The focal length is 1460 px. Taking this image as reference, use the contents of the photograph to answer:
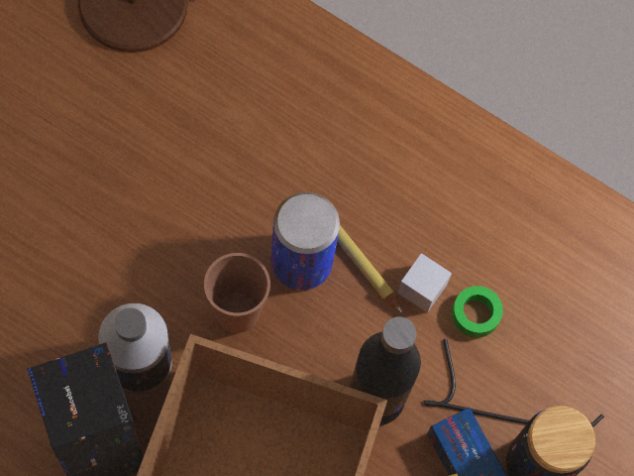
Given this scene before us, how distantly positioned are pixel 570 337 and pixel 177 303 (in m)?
0.418

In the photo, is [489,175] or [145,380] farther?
[489,175]

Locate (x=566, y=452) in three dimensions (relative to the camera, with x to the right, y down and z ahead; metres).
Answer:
(0.236, 0.203, 1.387)

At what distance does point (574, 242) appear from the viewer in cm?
159.3

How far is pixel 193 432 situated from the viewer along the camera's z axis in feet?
4.905

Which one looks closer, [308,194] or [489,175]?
[308,194]

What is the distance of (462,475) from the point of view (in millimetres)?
1460

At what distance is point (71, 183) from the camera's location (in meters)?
1.587

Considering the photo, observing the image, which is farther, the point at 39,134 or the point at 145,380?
the point at 39,134

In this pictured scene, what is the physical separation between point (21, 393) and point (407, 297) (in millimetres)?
416

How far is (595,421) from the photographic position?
151.9 cm

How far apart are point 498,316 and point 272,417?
0.853 feet

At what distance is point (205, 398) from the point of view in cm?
150.8

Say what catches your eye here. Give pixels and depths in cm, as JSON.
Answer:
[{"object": "jar", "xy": [552, 444], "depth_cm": 138.9}, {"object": "block", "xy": [424, 283], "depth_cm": 152.7}, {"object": "box", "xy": [87, 414], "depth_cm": 128.7}]

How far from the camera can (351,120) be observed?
1.631 metres

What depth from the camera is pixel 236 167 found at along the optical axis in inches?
63.15

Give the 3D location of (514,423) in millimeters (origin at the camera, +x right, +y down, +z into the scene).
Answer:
(205, 193, 1519)

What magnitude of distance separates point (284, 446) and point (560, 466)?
0.286m
